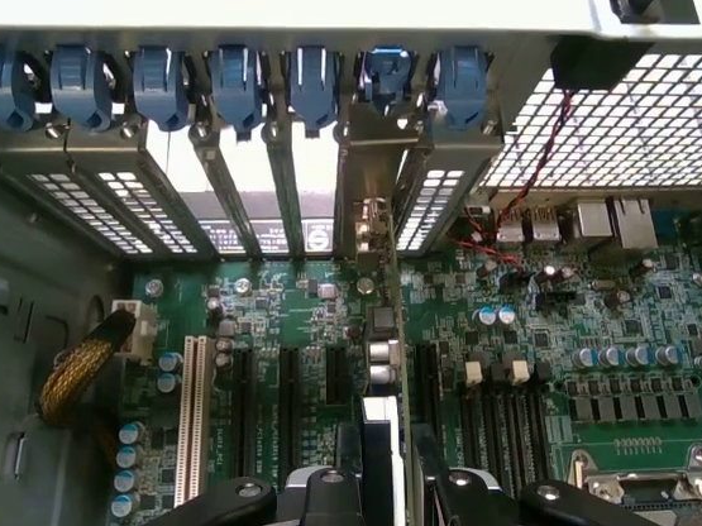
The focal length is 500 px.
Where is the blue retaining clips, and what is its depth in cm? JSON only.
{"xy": [314, 79], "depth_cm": 12.9}
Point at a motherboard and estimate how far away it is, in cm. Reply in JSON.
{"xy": [258, 306], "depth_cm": 23.6}
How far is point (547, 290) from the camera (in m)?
0.241
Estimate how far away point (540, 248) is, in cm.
24.6
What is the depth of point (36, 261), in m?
0.171
